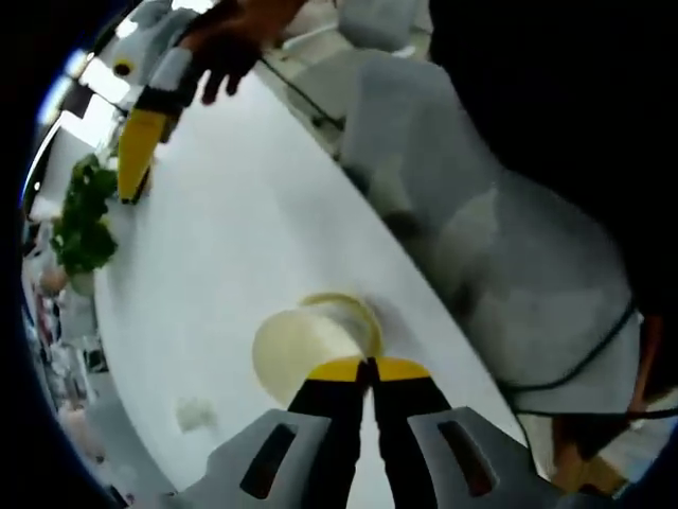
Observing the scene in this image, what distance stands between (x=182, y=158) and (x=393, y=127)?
503 millimetres

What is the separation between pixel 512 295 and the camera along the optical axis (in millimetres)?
179

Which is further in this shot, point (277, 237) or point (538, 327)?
point (277, 237)

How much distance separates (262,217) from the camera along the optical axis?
11.56 inches

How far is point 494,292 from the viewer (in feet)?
0.64

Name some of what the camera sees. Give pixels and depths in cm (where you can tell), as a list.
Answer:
- small crumpled white scrap (194, 413)
- paper cup (315, 348): 10.2 cm
- leafy green plant (85, 217)
- white table (233, 233): 29.9 cm

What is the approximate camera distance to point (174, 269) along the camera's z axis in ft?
1.04

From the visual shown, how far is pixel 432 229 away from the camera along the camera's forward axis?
0.23 m

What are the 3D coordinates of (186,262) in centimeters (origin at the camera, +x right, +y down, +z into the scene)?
(-31.2, 0.2, 31.3)

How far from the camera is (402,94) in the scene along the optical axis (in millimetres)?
163

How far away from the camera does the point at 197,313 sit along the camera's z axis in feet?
0.97

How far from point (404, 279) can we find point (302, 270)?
12.3 centimetres

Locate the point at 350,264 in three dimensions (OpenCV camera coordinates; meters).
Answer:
(-0.014, 0.004, 0.263)

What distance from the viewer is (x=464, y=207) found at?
185mm

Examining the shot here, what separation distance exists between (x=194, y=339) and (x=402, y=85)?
1.495 feet

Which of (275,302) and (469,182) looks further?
(275,302)

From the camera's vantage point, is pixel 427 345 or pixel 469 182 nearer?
pixel 469 182

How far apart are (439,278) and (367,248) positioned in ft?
0.30
